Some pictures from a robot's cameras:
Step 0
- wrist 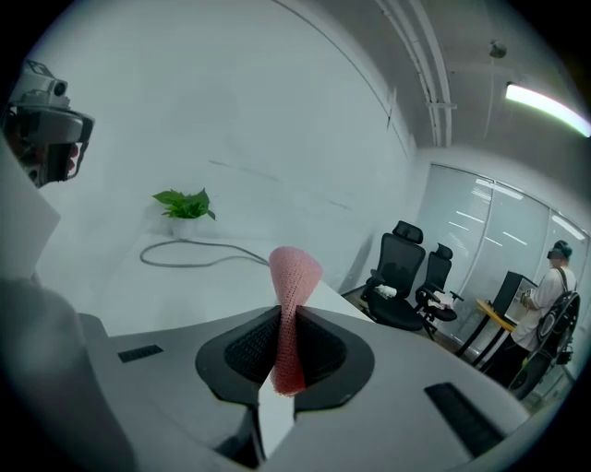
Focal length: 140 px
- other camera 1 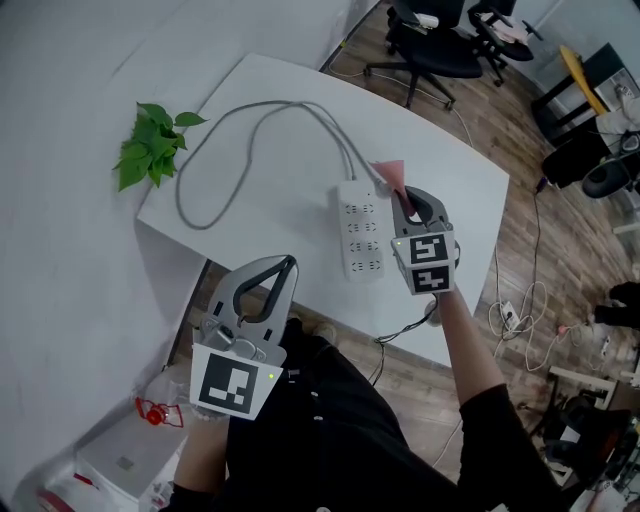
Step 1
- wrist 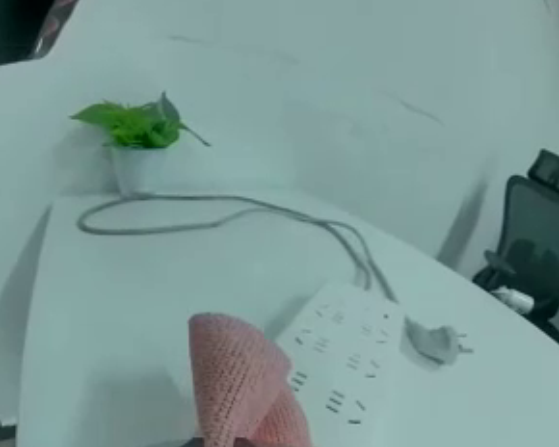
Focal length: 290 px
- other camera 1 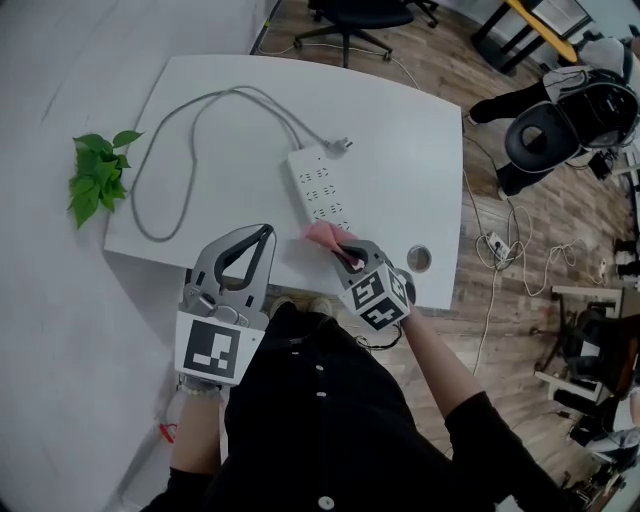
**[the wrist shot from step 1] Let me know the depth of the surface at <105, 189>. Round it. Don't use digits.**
Fifty-four centimetres.

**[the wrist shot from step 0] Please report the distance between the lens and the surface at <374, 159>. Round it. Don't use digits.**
One hundred six centimetres.

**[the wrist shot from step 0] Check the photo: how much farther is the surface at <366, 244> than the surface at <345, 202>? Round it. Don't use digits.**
Fifty-three centimetres.

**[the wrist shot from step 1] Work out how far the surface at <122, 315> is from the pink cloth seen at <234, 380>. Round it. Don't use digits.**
Seventeen centimetres.

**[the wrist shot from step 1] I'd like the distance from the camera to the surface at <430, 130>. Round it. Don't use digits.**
One hundred nine centimetres.

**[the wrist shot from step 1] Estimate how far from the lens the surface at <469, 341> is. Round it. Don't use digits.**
Thirty centimetres.

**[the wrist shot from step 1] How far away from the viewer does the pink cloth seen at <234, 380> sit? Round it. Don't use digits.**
Ten centimetres.

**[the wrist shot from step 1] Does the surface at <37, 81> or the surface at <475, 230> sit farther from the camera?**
The surface at <475, 230>.

